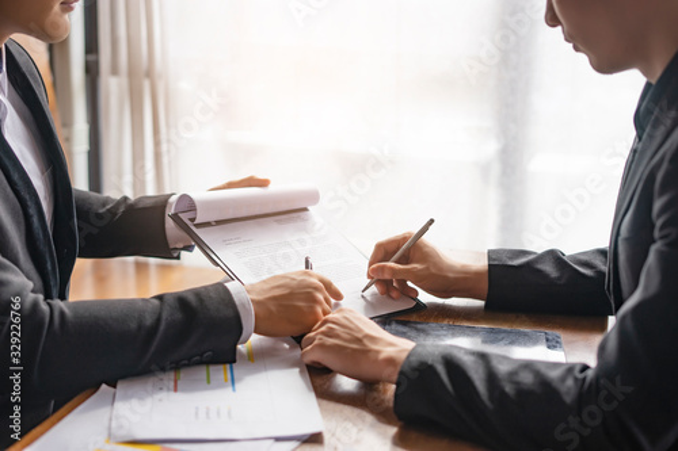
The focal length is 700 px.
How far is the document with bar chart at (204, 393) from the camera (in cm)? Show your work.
Edge pixels: (112, 406), (315, 395)
Actual size ≈ 25.6 cm
Size in pixels = √((315 - 112)² + (406 - 395)²) = 203 px
Depth = focal length × actual size / size in pixels = 700 × 25.6 / 203 = 88.3 cm
